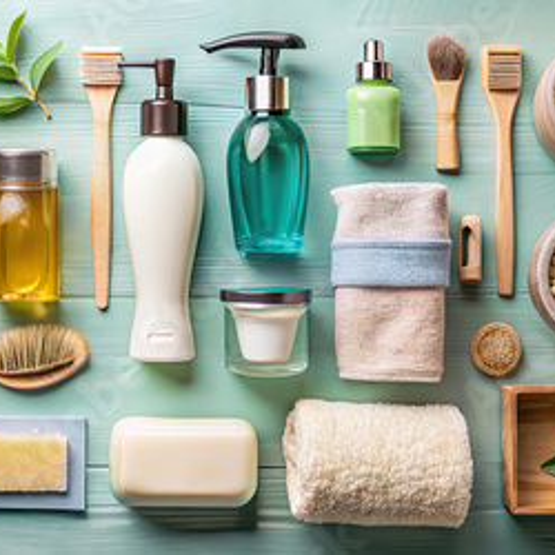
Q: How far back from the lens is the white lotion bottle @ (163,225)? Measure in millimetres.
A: 841 mm
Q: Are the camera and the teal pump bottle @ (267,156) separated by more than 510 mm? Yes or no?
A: yes
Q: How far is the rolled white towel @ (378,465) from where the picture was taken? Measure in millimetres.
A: 827 mm
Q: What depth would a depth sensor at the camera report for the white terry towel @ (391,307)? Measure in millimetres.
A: 833 mm
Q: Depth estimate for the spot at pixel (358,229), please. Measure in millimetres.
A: 839 mm
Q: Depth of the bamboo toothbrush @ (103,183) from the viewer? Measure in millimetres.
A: 876 mm
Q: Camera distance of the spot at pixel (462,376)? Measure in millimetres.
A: 878 mm
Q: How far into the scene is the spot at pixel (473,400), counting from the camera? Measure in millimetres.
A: 878 mm
